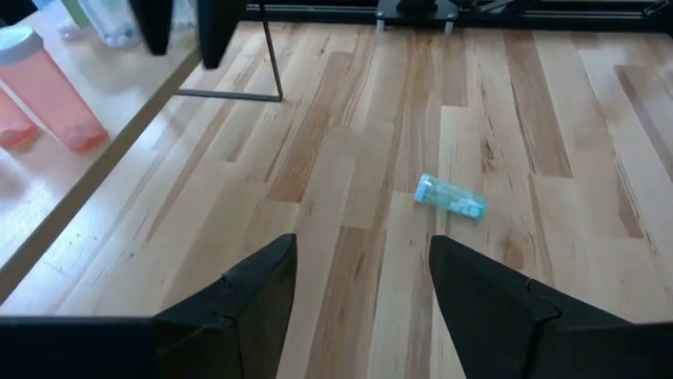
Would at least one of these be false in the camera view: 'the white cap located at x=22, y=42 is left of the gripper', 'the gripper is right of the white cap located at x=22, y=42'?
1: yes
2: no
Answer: 2
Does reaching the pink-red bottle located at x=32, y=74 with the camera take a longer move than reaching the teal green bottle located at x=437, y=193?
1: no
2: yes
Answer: 1
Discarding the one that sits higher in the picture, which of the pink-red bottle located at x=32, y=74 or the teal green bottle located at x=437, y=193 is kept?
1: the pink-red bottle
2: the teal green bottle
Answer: 2
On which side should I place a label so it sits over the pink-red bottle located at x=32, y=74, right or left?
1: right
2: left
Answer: 2
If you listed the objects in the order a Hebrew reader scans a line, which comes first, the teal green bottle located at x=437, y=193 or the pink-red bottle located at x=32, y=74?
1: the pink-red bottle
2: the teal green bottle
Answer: 2
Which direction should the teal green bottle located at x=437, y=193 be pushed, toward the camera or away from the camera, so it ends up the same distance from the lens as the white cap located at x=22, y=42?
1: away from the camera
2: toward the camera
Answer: 2
